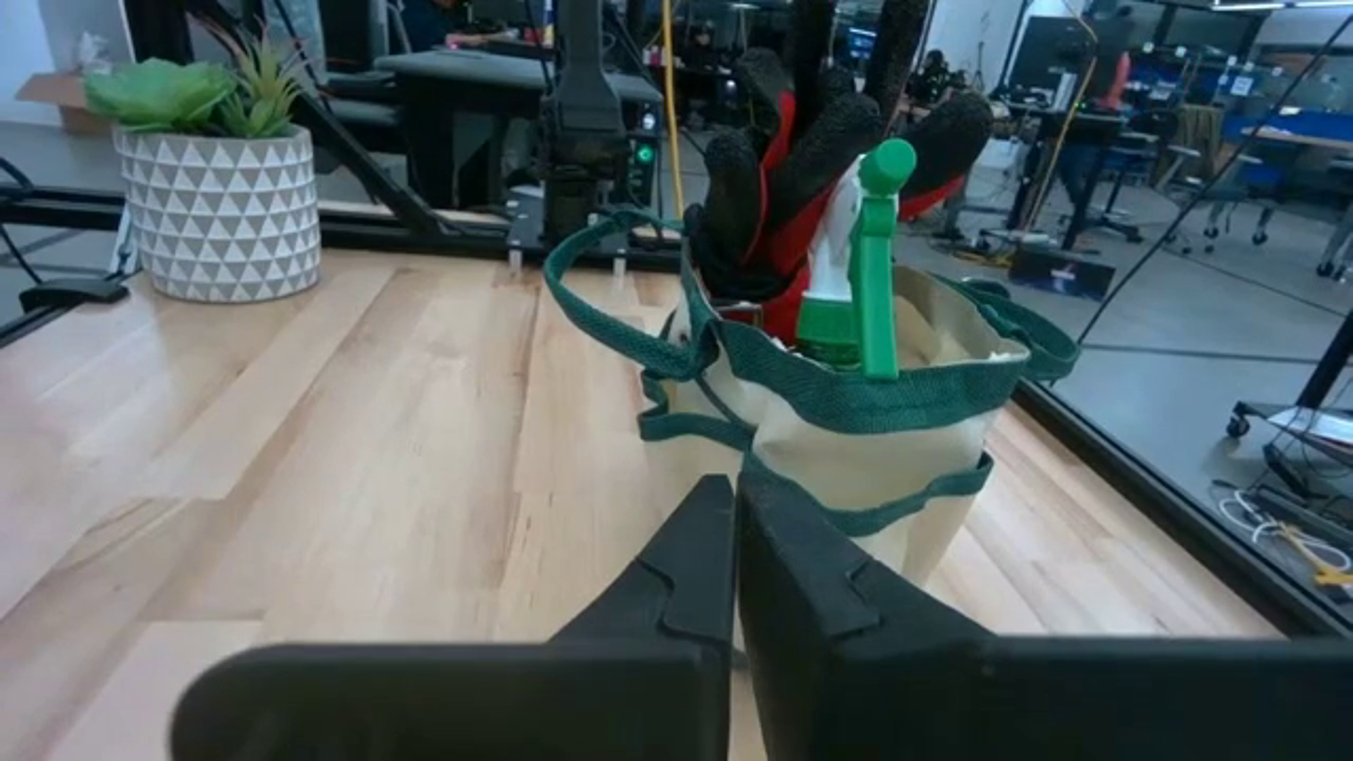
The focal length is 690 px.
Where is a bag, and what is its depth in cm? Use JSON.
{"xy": [872, 442], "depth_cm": 21.4}
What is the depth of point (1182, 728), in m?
0.035
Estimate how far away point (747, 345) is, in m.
0.222
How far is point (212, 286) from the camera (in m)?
0.531
